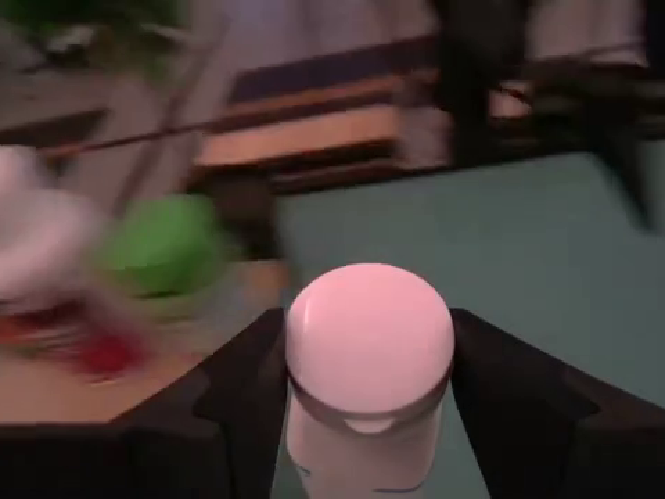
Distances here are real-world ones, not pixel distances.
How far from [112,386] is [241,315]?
10.3cm

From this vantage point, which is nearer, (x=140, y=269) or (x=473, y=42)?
(x=140, y=269)

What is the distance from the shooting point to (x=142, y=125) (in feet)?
8.423

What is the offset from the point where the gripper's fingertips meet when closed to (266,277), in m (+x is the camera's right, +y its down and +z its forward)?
(-0.050, -0.003, 0.167)

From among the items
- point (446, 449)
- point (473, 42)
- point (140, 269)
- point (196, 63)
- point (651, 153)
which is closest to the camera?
point (140, 269)

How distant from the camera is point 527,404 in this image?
0.069 meters

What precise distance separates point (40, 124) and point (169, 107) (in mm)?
1047

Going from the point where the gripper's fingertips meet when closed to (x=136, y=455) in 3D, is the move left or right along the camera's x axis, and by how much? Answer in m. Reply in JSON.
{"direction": "left", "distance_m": 0.026}

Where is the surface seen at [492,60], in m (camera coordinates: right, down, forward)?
(0.149, -0.177, 0.420)

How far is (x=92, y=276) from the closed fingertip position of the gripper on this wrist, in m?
0.153

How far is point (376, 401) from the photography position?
3.30 inches

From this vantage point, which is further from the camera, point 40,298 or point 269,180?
point 269,180

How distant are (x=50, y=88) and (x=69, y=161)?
1297 mm

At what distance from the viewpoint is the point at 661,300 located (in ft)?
1.161

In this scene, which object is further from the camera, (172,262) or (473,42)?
(473,42)

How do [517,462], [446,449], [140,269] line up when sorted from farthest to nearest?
[446,449]
[140,269]
[517,462]

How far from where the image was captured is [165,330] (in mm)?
197

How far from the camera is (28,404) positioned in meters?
0.254

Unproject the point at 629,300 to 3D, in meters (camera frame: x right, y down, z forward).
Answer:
(0.239, 0.041, 0.360)

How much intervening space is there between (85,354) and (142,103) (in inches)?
115.36

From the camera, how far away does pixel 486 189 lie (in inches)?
18.85

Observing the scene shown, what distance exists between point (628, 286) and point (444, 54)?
0.270 metres

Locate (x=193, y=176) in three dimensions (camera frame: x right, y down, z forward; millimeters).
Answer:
(-190, -99, 610)

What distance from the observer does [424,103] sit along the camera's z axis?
58.9 cm

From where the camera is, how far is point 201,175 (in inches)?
23.96

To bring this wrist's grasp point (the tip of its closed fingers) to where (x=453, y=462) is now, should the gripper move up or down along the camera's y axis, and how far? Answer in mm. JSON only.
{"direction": "down", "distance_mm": 130}

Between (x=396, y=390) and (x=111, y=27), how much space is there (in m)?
0.293
